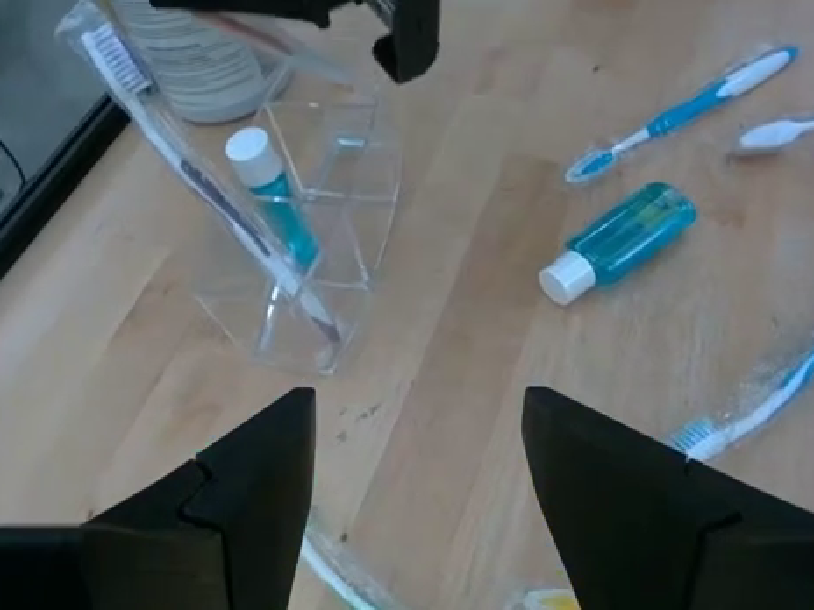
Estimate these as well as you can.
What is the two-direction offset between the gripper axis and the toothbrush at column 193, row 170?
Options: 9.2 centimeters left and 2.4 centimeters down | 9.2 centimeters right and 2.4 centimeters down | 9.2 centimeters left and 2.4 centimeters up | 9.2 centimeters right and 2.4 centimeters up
9.2 centimeters left and 2.4 centimeters up
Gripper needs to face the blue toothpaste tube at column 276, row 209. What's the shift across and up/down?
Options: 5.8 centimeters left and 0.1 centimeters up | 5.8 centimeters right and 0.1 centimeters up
5.8 centimeters left and 0.1 centimeters up
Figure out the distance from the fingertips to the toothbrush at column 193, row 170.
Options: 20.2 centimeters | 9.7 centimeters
20.2 centimeters
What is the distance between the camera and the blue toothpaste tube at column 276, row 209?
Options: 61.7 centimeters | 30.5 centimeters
30.5 centimeters
